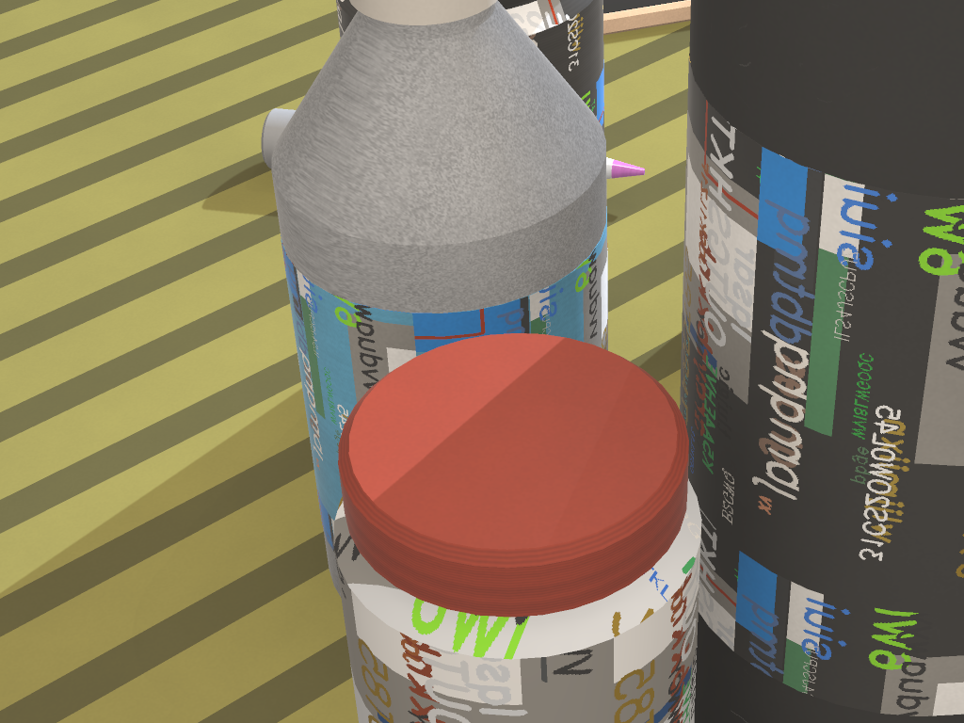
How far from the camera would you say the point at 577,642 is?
11.31 inches

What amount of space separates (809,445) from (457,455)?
60 mm

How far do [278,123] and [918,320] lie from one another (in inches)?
12.40

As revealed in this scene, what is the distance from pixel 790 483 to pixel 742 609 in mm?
39

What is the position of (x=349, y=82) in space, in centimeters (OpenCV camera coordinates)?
(-2.5, -5.3, 34.0)

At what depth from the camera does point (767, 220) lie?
284mm

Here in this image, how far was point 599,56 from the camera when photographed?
420mm

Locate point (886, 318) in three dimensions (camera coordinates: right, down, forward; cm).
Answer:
(6.3, -0.7, 28.0)

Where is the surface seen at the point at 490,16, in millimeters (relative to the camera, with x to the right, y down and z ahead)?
(2, -65, 339)

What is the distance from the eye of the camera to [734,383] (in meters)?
0.311

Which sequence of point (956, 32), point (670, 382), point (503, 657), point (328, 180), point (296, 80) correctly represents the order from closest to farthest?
point (956, 32) < point (503, 657) < point (328, 180) < point (670, 382) < point (296, 80)

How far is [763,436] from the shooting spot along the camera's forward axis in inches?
12.23

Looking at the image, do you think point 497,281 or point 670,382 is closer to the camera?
point 497,281

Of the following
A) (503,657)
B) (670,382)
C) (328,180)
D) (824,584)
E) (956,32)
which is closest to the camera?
(956,32)

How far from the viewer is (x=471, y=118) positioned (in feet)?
1.100

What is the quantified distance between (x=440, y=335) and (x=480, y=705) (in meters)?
0.083

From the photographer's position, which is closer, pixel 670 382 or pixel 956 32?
pixel 956 32

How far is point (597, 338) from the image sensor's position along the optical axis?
14.81 inches

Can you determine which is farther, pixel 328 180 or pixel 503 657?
pixel 328 180

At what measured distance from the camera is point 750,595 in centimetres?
33.6

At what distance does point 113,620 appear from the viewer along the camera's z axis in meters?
0.419

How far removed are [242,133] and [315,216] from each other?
25.3 cm

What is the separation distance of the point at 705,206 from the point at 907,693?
101 mm
